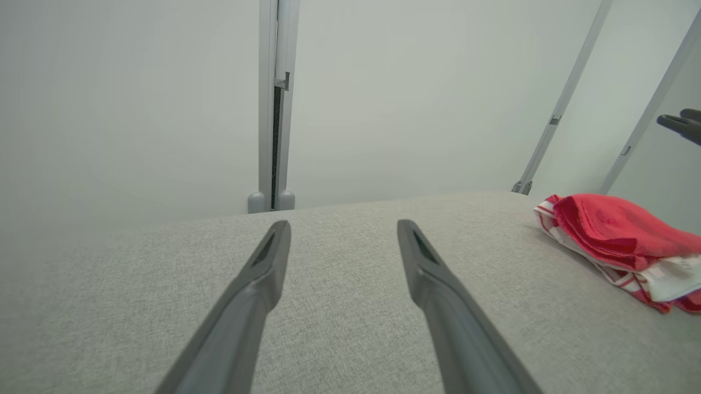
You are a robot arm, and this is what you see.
From the camera, how far is pixel [134, 193]? -> 50.1 cm from the camera.
please estimate depth for pixel [469, 16] -> Its depth is about 64.3 cm.
I want to know how far pixel [151, 221] is from the camera. -> Around 53.8 cm.
